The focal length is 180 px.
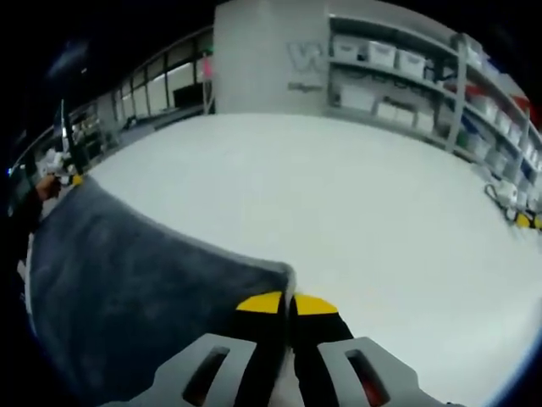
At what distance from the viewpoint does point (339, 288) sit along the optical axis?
0.386ft

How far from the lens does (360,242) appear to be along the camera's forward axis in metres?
0.15

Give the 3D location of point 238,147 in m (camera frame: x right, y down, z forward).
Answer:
(-0.095, -0.138, 0.355)

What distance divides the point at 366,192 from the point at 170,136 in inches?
25.61

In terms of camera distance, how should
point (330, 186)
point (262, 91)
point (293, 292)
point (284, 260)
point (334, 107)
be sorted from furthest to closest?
point (262, 91) → point (334, 107) → point (330, 186) → point (284, 260) → point (293, 292)

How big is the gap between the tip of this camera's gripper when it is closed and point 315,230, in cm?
5.7

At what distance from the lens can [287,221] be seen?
6.86 inches

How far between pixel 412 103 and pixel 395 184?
2.42 meters

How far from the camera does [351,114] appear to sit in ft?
5.25

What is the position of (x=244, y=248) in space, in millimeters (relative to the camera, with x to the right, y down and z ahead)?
(-33, 31, 147)

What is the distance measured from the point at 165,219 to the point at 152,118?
2.58 meters

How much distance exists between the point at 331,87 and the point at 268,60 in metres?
0.97

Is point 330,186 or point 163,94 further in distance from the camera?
point 163,94

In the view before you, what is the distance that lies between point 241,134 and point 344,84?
2.15 meters

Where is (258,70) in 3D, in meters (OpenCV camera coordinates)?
(-0.345, -2.004, 1.941)

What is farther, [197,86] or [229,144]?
[197,86]

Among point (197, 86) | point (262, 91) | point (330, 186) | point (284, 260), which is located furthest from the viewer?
point (197, 86)

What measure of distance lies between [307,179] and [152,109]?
17.452 ft

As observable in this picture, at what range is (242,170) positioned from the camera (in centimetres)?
26.5

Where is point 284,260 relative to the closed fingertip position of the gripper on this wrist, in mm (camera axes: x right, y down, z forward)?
(-10, -17, 10)

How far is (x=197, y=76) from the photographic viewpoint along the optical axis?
257.9 cm

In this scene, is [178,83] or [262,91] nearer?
[262,91]

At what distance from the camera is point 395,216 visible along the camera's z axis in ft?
0.60

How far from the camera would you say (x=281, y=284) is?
12.0cm

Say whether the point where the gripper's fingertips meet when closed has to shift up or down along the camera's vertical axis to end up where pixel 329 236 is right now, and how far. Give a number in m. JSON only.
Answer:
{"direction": "up", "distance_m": 0.033}

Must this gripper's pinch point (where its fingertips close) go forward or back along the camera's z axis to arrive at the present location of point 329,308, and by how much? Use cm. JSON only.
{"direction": "back", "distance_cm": 4.2}

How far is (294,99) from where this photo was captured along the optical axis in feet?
6.93
